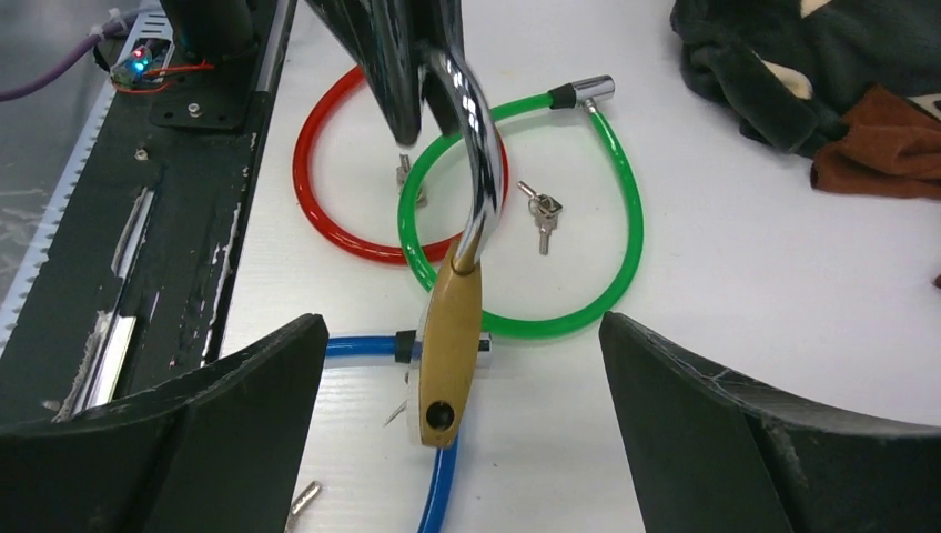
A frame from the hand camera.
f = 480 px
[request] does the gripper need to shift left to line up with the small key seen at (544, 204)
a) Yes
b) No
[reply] b) No
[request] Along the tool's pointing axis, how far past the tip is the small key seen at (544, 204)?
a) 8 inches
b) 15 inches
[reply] a) 8 inches
